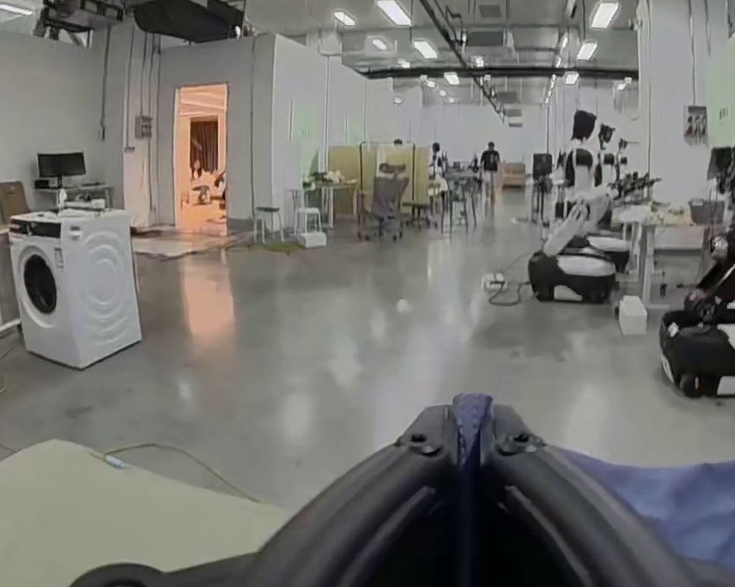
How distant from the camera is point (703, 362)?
1936 mm

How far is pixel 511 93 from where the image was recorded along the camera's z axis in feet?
21.70

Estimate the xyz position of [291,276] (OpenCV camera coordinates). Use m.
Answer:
(-0.770, -0.155, 4.941)

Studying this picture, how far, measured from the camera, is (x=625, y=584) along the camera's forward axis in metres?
0.05

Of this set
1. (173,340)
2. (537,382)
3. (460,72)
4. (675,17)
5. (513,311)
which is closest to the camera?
(537,382)

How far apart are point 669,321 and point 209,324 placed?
2.99 m

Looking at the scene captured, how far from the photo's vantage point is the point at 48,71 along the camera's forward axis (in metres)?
5.82

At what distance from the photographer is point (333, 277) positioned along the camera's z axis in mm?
4857

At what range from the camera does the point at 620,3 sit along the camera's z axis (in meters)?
5.44

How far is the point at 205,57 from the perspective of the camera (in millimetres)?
6588

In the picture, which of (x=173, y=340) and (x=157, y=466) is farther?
(x=173, y=340)

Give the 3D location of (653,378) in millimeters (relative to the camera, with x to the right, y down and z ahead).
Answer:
(1504, 515, 2310)

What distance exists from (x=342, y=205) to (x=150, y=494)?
6.26m

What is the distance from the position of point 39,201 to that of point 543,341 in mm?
6815

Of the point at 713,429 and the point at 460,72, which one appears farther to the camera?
the point at 460,72

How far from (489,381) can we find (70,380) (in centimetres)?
230.1

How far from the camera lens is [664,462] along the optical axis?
63.51 inches

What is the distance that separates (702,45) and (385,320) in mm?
4883

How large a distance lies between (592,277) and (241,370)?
8.733ft

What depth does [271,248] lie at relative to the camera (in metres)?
6.26

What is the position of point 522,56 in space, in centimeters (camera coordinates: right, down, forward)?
(235.7, -371.1, 671.7)

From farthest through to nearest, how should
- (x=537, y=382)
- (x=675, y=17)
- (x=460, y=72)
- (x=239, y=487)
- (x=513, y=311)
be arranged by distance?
1. (x=460, y=72)
2. (x=675, y=17)
3. (x=513, y=311)
4. (x=537, y=382)
5. (x=239, y=487)

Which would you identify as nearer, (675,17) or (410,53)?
(675,17)
